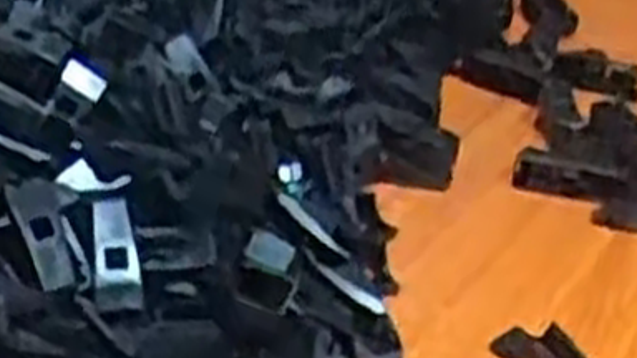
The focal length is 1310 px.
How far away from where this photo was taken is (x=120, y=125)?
1.701 feet

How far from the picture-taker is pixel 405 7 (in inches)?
29.70

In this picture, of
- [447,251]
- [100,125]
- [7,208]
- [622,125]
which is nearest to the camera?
[7,208]

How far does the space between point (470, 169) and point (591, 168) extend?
0.06m

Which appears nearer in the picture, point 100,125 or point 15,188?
point 15,188

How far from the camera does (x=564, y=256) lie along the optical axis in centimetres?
59.8

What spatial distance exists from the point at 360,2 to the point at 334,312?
0.923 ft

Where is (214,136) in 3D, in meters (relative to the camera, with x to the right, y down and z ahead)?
(-0.042, -0.017, 0.534)

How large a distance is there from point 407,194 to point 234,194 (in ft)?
0.38

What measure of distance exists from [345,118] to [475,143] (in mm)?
68

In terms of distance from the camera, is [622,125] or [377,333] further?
[622,125]

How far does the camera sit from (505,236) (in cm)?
60.6

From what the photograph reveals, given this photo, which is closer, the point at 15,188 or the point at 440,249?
the point at 15,188

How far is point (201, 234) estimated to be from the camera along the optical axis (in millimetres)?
498

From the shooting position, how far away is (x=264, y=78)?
2.112 feet

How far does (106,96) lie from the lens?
52.2 cm

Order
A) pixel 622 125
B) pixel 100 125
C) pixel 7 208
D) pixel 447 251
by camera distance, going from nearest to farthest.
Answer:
pixel 7 208 → pixel 100 125 → pixel 447 251 → pixel 622 125

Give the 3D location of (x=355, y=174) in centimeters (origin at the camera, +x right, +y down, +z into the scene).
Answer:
(1.7, -0.2, 61.3)

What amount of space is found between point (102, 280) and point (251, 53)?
254 millimetres

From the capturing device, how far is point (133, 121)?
52.0 centimetres

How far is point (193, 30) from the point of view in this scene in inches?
24.84

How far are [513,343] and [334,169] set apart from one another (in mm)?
123

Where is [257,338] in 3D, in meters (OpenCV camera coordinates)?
(-0.023, 0.060, 0.490)
